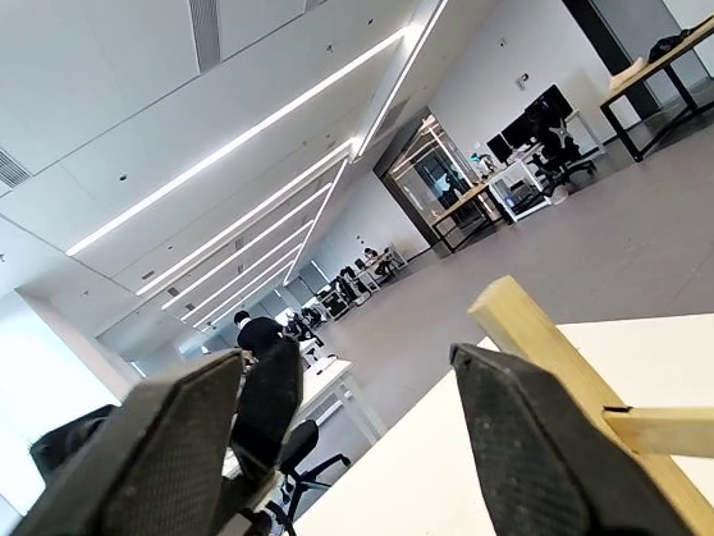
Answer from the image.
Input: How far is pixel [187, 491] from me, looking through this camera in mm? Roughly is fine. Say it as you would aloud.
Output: sixty-seven millimetres
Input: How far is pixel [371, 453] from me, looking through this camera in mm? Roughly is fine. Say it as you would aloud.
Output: seven hundred one millimetres
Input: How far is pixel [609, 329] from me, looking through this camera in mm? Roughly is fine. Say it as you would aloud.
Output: five hundred nineteen millimetres
